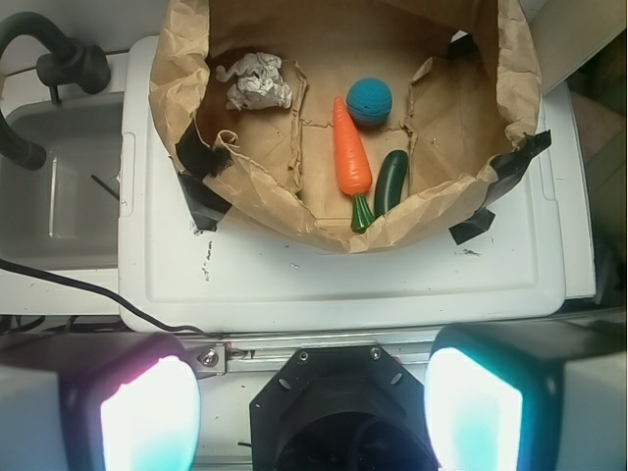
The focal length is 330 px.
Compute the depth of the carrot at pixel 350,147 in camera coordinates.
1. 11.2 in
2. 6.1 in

1.

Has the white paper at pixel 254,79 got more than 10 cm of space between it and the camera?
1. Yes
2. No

1.

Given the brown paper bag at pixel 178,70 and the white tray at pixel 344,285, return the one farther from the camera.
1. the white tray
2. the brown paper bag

1.

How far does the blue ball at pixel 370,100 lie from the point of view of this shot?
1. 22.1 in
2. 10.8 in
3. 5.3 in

2.

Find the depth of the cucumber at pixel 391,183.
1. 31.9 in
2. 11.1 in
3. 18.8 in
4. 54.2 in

2.

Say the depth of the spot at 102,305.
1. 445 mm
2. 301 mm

2.

